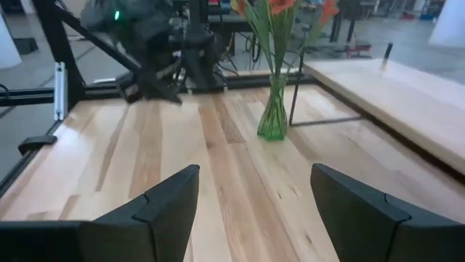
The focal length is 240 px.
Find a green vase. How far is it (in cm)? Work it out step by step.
Position in the image: (272, 131)
Opposite edges: (270, 140), (283, 75)
Size in the image = sqrt((283 - 270)^2 + (140 - 75)^2) = 66 px
Real size ≈ 13.5 cm
Depth = focal length * real size / size in the image = 240 * 13.5 / 66 = 49.1 cm
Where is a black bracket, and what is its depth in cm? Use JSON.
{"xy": [33, 143], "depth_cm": 46.1}
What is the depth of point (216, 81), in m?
0.729
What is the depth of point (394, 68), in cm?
44.3
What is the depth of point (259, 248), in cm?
29.1
